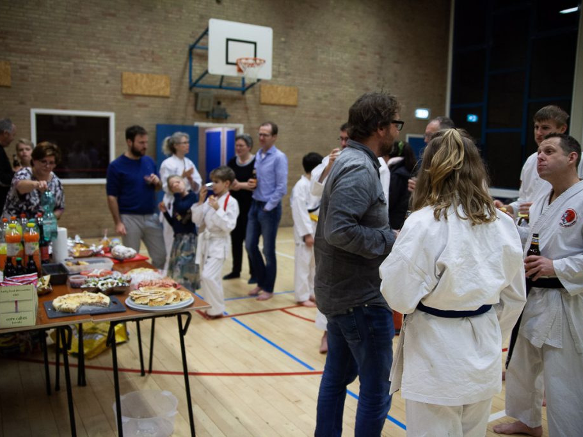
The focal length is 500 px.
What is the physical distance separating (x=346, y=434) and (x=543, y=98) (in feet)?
36.7

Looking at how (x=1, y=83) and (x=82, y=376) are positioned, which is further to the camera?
(x=1, y=83)

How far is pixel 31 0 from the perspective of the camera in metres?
8.45

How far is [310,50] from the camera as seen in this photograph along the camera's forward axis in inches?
445

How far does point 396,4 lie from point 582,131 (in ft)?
17.2

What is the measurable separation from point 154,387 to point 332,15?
1019 centimetres

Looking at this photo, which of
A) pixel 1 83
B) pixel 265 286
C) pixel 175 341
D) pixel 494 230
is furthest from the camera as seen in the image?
pixel 1 83

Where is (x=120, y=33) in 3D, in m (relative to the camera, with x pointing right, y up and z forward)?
(-3.20, 3.46, 9.25)

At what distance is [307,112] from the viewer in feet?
37.5

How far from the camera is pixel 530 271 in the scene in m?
2.49

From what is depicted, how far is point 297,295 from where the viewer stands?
537cm

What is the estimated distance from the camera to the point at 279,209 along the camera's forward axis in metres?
5.58

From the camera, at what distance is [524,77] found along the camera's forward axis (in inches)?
476

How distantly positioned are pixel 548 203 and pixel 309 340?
7.58 ft

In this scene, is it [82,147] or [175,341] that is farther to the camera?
[82,147]

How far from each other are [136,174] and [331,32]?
325 inches

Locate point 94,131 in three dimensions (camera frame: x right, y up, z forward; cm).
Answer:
(-371, 164, 929)

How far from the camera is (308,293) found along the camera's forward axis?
17.7 feet

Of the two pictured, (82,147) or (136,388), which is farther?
(82,147)

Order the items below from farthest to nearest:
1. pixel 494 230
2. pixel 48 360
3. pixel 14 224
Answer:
pixel 48 360 → pixel 14 224 → pixel 494 230

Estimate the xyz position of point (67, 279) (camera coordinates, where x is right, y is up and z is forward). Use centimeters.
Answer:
(-141, -38, 310)

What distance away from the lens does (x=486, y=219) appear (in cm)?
171

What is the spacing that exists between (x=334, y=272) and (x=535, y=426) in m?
1.72
